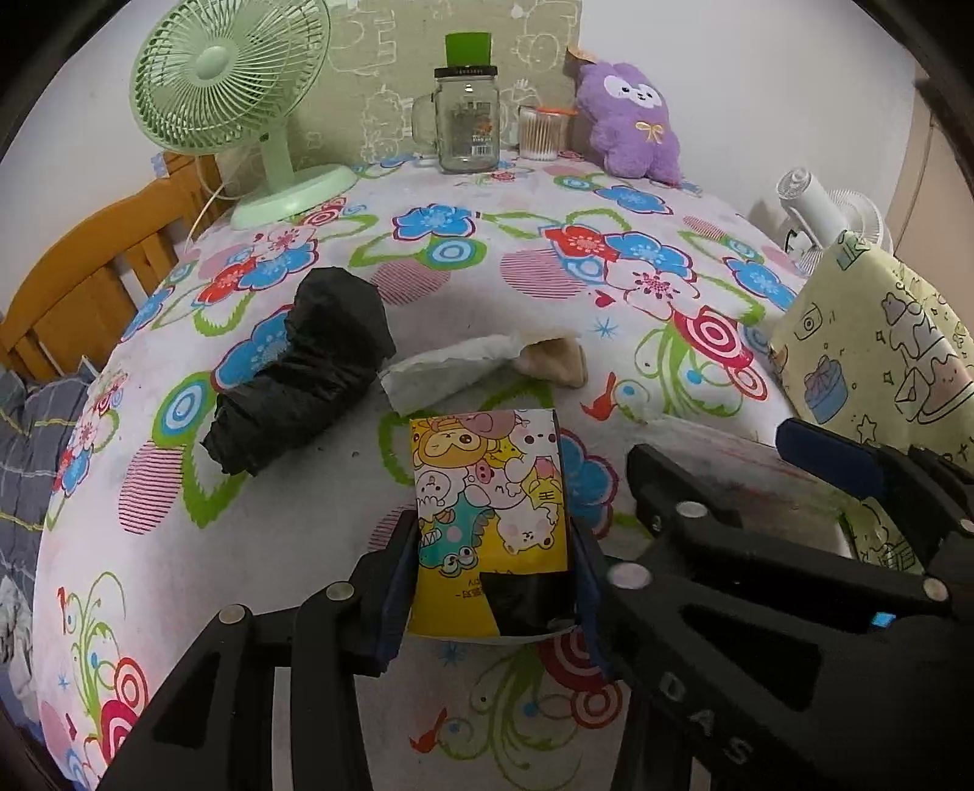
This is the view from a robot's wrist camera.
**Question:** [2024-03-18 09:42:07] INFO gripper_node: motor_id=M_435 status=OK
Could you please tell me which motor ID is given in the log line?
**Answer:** The motor ID in the log line is M_435.

**Question:** What depth does the camera see the item seen at (450,371) at in millimetres?
**Answer:** 145 millimeters

**Question:** Estimate the yellow cartoon-print tissue pack seen at (487,505)'s real width, not how big it looks in the image. I need it in millimetres.
**Answer:** 42 millimeters

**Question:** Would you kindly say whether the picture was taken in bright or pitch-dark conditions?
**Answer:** Fairly bright conditions

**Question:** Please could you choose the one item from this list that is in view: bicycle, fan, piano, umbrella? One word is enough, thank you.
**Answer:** Fan

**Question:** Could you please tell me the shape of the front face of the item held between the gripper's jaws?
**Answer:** Roughly rectangular

